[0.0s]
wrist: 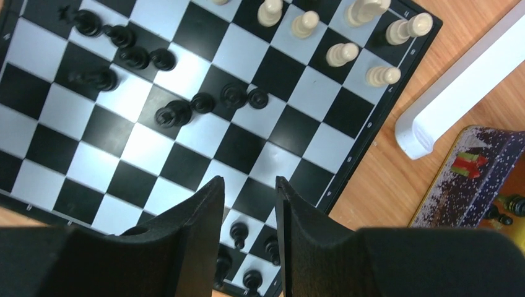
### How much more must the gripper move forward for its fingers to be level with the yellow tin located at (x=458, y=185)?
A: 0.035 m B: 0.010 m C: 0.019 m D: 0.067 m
A

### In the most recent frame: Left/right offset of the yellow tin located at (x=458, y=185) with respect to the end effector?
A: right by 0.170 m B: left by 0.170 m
A

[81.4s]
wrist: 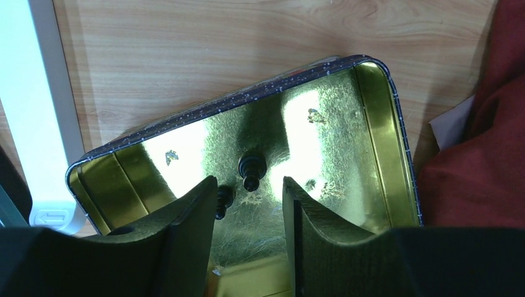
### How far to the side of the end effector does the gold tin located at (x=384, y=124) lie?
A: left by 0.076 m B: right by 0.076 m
B

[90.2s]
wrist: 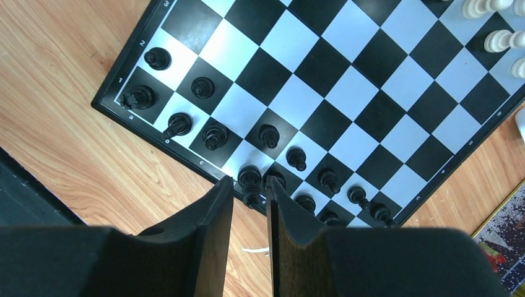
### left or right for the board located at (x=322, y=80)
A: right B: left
A

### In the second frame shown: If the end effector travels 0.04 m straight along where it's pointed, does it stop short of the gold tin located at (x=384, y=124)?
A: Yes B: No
B

